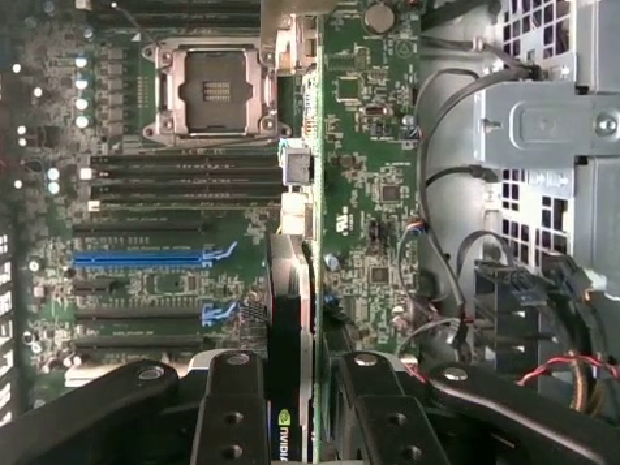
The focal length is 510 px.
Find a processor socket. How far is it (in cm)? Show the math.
Pixel: (214, 82)
Opposite edges: (155, 93), (276, 87)
Apparent size = sqrt((276 - 155)^2 + (93 - 87)^2) = 121 px
Physical size: about 8.4 cm
Depth = focal length * physical size / apparent size = 510 * 8.4 / 121 = 35.4 cm
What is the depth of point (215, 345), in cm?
36.2
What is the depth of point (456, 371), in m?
0.100
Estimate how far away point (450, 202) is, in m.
0.378
